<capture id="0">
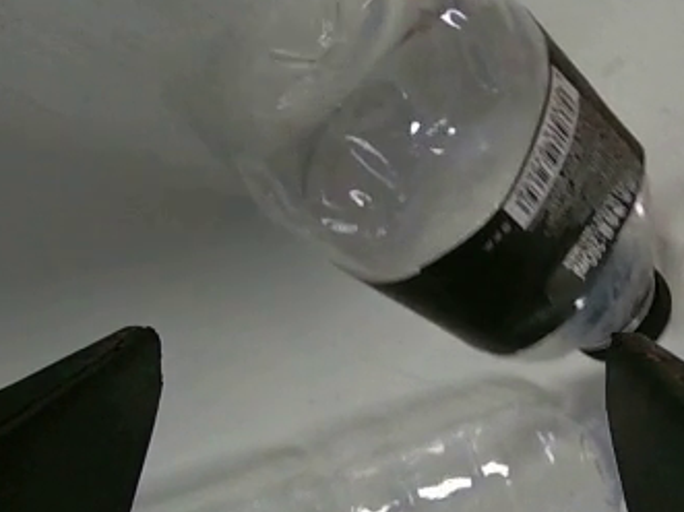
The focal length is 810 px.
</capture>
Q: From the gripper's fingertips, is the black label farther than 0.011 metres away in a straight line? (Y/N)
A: Y
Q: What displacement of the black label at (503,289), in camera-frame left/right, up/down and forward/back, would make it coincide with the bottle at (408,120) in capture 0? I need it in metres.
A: 0.018 to the left, 0.030 up, 0.015 back
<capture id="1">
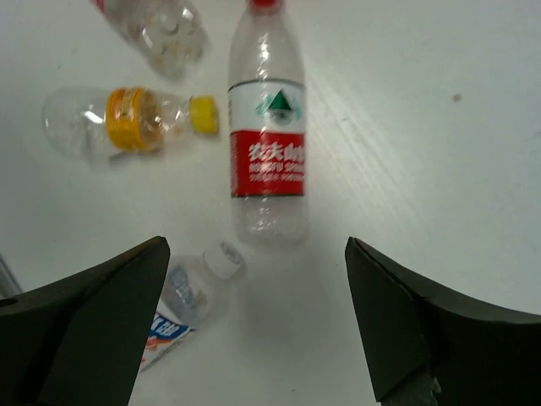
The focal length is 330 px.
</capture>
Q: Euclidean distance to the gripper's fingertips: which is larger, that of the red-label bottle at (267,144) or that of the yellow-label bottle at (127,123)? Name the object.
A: yellow-label bottle
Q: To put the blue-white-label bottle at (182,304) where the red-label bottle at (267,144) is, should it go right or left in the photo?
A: right
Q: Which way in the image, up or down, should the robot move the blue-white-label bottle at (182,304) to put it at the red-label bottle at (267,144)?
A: up
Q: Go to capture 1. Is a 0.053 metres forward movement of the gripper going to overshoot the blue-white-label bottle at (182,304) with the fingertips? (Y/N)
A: Y
